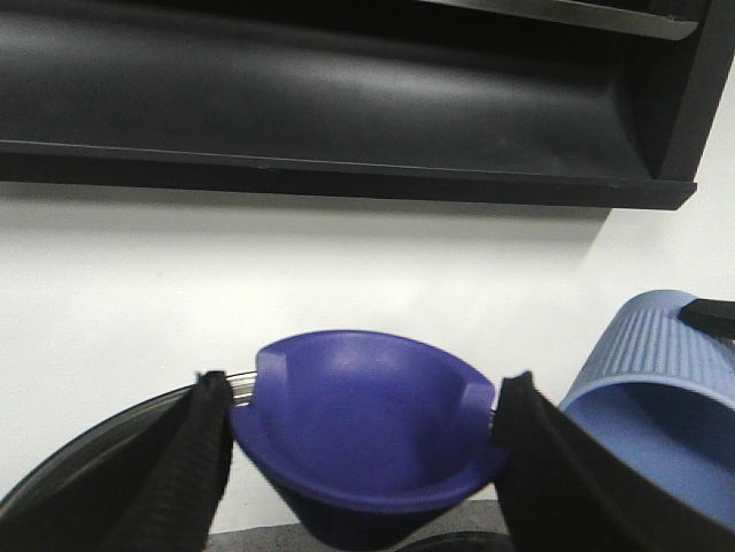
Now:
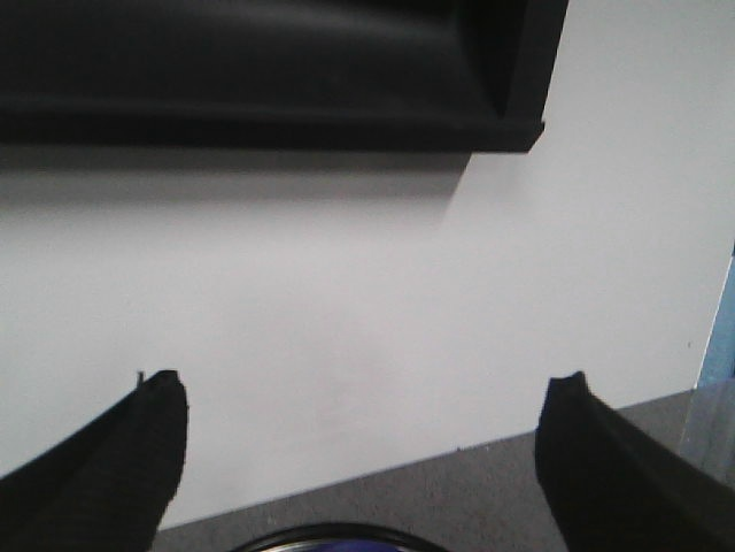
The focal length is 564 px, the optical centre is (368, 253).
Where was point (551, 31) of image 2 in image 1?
[712, 103]
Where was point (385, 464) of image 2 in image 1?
hidden
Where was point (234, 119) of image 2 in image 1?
[422, 175]
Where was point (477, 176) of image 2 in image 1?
[616, 226]
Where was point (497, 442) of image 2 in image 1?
hidden
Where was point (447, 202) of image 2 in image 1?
[586, 249]
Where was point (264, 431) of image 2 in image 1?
hidden
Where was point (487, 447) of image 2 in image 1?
hidden
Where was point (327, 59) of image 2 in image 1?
[499, 123]
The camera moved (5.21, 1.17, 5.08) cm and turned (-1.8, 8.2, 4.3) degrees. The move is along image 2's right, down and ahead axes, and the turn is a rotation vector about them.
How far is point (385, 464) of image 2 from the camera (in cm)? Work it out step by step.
Same point in image 1: hidden, so can't triangulate
Depth by eye: about 52.5 cm
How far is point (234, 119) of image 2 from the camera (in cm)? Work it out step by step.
Same point in image 1: (422, 175)
Lens distortion: small
With the camera's turn undone = (422, 175) rotated by (1.8, -8.2, -4.3) degrees = (335, 156)
Shift in x = 335 - 234 = 101 px
Pixels from centre = 335 - 368 = -33 px
Depth = (focal length * move right - pixels from centre * move ahead) / shift = (564 * 5.21 - (-33) * 5.08) / 101 = (2938.44 - (-167.64)) / 101 = 3106.08 / 101 = 30.8 cm
